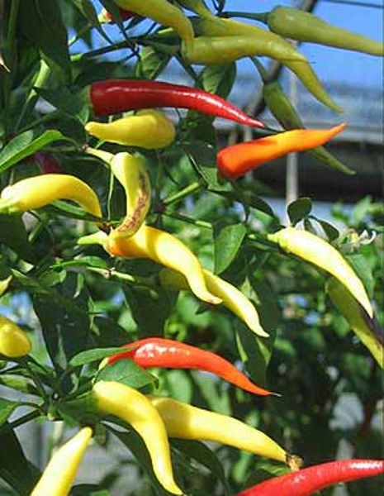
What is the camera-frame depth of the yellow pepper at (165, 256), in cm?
84.7
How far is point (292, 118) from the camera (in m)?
0.962
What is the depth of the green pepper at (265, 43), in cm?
89.5
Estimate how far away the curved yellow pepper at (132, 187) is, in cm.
81.3
